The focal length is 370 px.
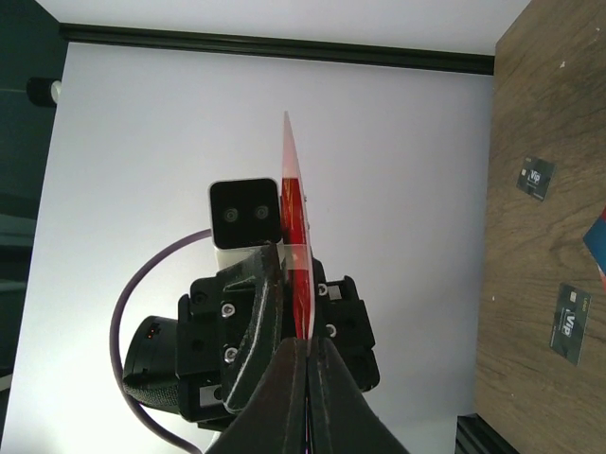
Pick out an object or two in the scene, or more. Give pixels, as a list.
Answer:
- card (292, 218)

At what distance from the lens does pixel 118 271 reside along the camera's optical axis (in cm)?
78.0

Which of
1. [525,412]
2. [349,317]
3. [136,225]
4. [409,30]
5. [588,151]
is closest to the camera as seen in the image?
[349,317]

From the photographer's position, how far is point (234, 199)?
226 mm

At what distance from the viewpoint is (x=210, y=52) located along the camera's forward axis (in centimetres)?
81.8

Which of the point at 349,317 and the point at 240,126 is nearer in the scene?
the point at 349,317

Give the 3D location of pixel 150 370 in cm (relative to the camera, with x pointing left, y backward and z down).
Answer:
(10.4, -25.2, 9.9)

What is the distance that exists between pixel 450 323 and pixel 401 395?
0.18 meters

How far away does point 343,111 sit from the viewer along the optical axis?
79.6 centimetres

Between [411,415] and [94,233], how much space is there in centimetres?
76.1

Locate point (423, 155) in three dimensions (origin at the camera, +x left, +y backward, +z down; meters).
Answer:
(-0.259, -0.779, -0.151)

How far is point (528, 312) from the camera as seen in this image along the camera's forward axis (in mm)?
522

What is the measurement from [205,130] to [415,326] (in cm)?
60.5

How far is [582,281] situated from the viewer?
42.1cm

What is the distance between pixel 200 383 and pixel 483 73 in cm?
84.5

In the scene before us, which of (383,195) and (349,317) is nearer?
(349,317)

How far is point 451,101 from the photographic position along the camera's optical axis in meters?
0.79

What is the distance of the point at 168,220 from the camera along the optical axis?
786mm
